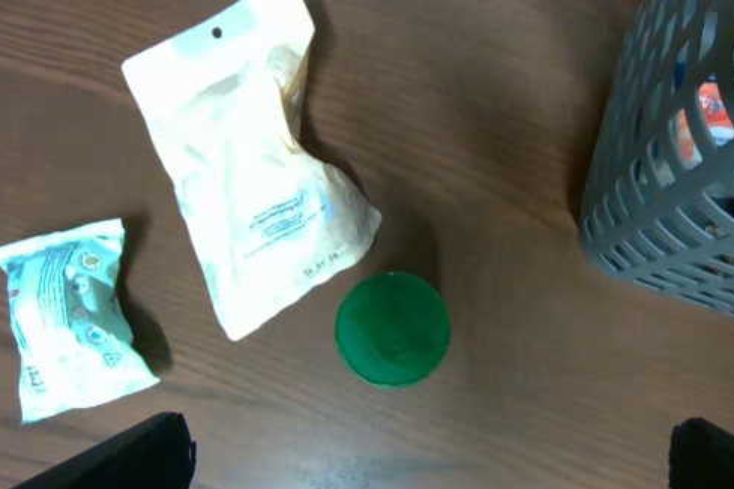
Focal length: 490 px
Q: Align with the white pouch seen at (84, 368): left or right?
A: left
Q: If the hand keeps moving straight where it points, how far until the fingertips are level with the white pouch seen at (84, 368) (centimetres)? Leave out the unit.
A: 16.9
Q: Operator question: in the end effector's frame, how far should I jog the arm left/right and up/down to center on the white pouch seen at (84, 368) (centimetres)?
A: left: 21.3; down: 11.2
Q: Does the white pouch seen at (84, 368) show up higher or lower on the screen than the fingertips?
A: higher
